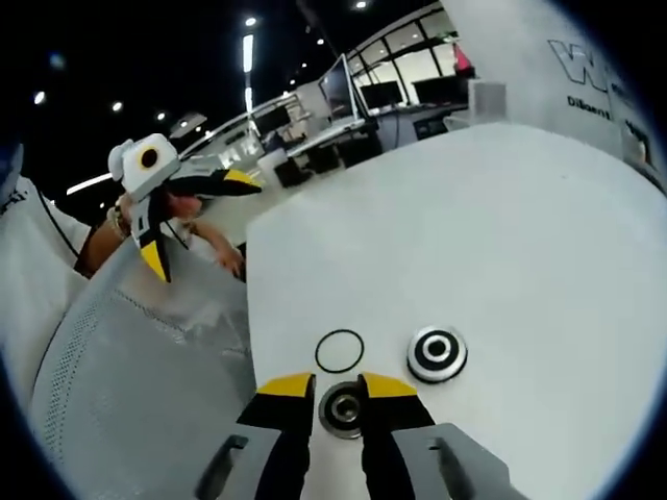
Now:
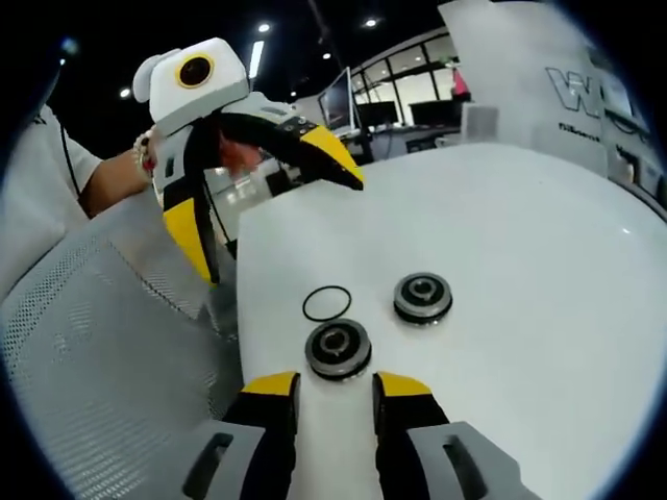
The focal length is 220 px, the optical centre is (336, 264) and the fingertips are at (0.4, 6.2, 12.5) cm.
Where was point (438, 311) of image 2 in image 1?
[451, 374]
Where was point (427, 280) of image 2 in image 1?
[441, 337]
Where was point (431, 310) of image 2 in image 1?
[444, 374]
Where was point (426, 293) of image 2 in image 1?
[441, 355]
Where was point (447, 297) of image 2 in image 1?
[462, 354]
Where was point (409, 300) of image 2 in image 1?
[421, 362]
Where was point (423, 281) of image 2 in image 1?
[437, 339]
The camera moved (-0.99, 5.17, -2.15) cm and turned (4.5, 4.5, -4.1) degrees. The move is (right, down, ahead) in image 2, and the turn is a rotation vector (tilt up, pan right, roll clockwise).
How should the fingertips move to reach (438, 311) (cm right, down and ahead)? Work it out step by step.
Match in image 1: (451, 374)
Lens distortion: too large to triangulate
Depth: about 13.4 cm
Right of the camera: about 6.8 cm
Down from the camera: about 3.2 cm
Offset = (right, down, depth) - fingertips = (6.8, 3.2, 13.4) - (0.4, 6.2, 12.5) = (6.4, -3.0, 0.9) cm
Would closing now pinch that exact spot? no
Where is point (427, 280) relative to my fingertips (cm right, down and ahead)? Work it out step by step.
Match in image 1: (441, 337)
Lens distortion: too large to triangulate
Depth: about 15.2 cm
Right of the camera: about 6.7 cm
Down from the camera: about 1.2 cm
Offset = (right, down, depth) - fingertips = (6.7, 1.2, 15.2) - (0.4, 6.2, 12.5) = (6.3, -5.0, 2.7) cm
Would closing now pinch that exact spot? no
